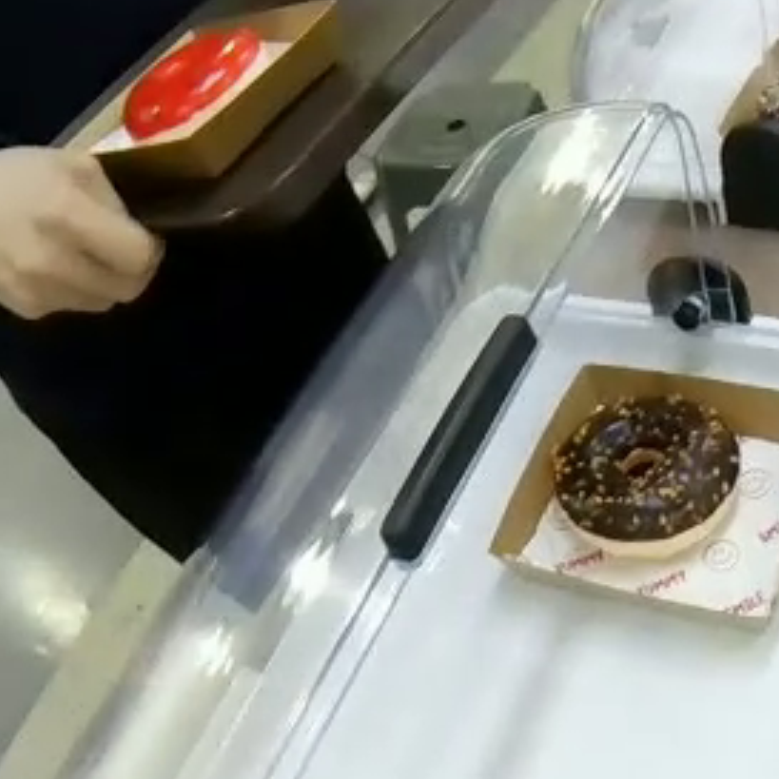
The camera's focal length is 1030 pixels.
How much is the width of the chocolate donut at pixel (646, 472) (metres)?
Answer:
It measures about 0.09 m.
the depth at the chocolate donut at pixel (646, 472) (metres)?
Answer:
It's 0.50 m away.
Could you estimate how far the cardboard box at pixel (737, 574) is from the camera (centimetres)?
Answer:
Its depth is about 48 cm.
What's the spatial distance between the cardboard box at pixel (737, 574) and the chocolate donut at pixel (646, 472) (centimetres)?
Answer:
Roughly 7 cm.
